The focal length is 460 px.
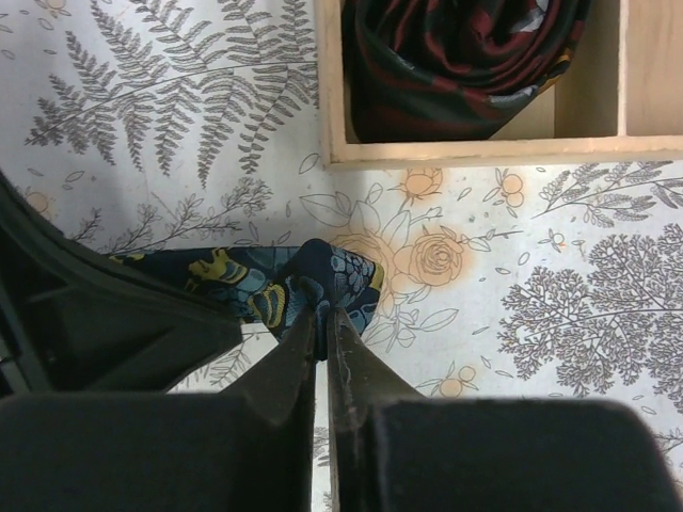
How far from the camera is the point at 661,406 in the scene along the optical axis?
248 millimetres

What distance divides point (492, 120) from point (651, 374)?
17.5cm

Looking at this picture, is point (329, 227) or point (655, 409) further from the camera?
point (655, 409)

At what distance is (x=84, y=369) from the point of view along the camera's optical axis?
160mm

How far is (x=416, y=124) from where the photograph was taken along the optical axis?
17.3 centimetres

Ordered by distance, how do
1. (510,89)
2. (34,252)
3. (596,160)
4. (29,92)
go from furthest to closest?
(596,160) → (29,92) → (510,89) → (34,252)

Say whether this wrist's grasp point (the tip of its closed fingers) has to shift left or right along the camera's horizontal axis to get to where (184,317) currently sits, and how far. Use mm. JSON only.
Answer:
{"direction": "left", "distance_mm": 57}

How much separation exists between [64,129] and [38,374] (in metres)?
0.12

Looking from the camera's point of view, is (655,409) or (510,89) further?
(655,409)

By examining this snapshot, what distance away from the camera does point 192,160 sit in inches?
8.46

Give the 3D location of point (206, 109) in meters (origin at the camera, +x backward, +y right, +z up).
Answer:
(-0.213, -0.063, 0.068)

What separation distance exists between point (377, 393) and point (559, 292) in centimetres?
18.9

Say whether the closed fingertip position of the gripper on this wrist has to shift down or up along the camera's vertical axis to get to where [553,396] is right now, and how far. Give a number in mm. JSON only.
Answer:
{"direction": "down", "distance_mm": 56}

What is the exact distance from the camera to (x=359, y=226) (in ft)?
0.74

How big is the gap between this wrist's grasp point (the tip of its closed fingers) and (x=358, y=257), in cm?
2.3

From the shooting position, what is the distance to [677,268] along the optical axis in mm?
242

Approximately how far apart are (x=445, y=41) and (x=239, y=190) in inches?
4.40

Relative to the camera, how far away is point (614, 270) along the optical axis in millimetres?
239

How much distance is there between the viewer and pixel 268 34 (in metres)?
0.21

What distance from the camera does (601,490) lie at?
0.03 m

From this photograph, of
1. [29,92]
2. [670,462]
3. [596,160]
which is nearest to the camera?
[29,92]

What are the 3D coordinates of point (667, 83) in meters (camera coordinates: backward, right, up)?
(-0.227, 0.158, 0.083)

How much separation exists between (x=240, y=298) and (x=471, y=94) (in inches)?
5.04

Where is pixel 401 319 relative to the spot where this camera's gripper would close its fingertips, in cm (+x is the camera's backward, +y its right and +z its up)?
(-8.2, 3.6, -1.2)

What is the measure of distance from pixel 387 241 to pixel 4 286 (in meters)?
0.16

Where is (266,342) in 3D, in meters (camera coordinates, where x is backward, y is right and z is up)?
(-0.226, -0.037, -0.043)
